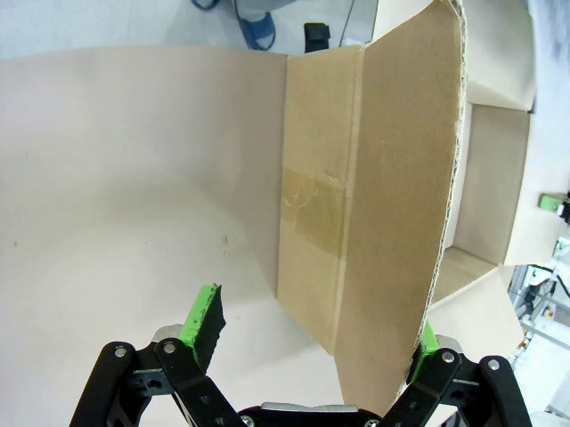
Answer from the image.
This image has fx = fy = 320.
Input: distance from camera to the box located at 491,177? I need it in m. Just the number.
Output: 0.425
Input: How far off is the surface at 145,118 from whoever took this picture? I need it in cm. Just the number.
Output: 23.3
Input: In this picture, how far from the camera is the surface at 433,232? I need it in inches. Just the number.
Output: 4.4
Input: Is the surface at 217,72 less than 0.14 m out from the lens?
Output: no
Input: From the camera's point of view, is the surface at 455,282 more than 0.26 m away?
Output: yes
